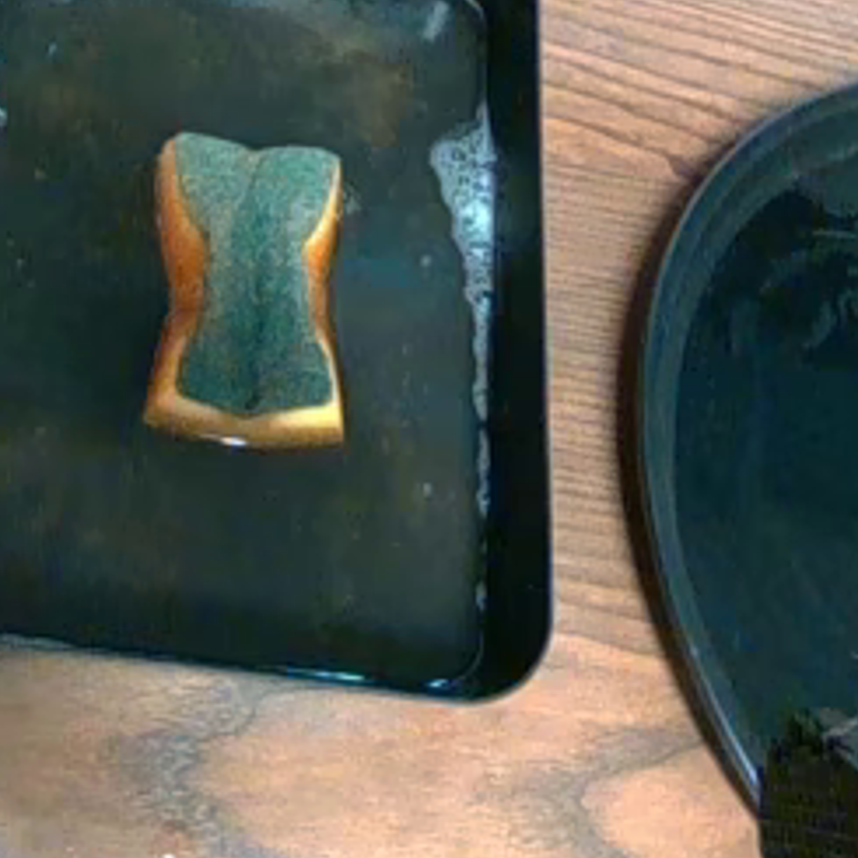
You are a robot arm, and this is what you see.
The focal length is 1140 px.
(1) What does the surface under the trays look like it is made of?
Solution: Wood or wood-grain material
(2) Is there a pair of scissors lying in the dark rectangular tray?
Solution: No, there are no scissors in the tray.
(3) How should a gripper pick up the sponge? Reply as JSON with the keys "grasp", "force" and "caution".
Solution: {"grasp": "pinch the two long sides at the narrow waist", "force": "gentle", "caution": "it is soft and may drip if squeezed"}
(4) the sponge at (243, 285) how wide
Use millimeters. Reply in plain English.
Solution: roughly 45mm
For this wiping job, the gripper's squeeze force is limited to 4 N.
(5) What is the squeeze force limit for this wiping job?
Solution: 4 N
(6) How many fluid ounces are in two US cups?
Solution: 16 US fluid ounces
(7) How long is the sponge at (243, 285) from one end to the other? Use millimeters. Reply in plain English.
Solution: That's around 89mm.
